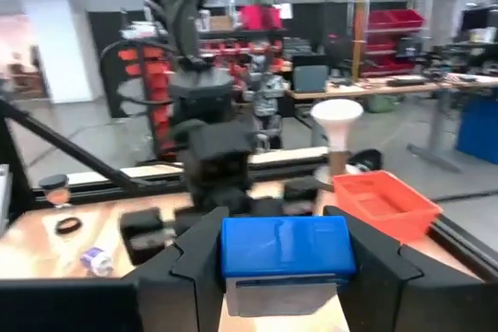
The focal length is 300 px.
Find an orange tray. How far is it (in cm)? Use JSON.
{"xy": [384, 203], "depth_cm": 56.0}
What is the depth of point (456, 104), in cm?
289.0
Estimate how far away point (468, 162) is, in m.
2.69
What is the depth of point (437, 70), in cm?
243.6
